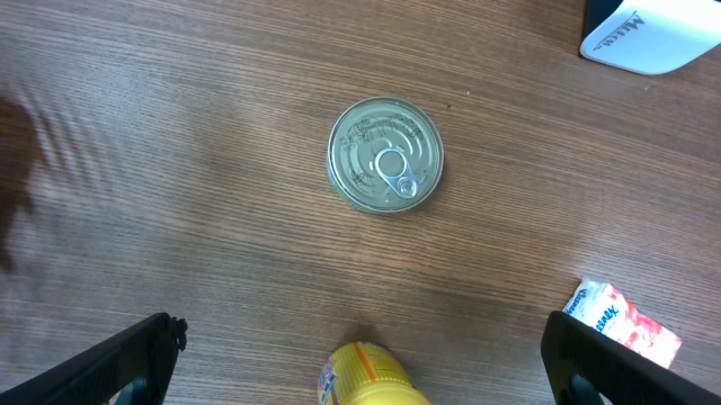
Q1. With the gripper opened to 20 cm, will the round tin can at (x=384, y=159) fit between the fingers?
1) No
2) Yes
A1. 2

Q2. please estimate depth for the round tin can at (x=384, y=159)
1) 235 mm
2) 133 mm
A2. 1

